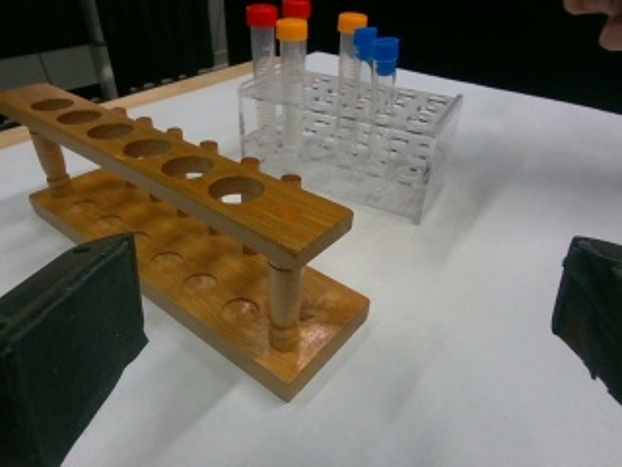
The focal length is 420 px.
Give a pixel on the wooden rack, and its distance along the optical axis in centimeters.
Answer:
(187, 205), 16.7 centimeters

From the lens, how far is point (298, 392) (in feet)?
0.633

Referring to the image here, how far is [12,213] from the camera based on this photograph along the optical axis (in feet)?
0.990

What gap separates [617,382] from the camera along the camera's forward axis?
73mm

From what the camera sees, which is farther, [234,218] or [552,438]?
[552,438]

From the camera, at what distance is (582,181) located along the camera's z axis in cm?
36.7

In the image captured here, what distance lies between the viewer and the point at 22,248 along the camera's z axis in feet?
0.886

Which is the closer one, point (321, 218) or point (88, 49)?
point (321, 218)

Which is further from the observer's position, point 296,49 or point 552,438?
point 296,49

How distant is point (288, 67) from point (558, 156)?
0.922 feet

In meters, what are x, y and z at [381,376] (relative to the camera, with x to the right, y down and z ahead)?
(0.034, 0.068, 0.202)

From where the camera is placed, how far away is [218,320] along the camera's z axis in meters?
0.207

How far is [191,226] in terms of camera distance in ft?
0.881

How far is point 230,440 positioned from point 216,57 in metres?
2.994

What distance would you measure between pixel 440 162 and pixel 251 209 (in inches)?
7.72

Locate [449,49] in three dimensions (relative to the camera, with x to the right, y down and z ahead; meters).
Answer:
(0.349, -0.462, 1.060)

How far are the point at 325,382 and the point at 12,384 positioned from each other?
0.156 m

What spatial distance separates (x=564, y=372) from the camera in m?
0.206
